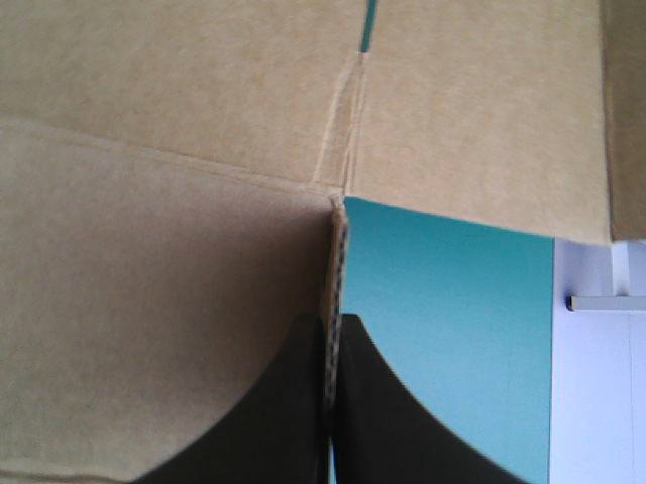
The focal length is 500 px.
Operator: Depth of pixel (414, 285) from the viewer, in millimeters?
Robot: Looks like 378 mm.
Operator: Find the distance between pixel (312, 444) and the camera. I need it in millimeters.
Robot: Approximately 70 mm.
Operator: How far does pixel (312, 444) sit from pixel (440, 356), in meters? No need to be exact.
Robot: They're about 0.33 m apart.
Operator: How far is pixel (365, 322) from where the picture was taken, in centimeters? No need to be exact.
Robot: Somewhere near 35 cm.
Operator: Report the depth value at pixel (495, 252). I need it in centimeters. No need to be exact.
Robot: It's about 44 cm away.
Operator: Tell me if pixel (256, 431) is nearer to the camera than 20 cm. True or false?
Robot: true
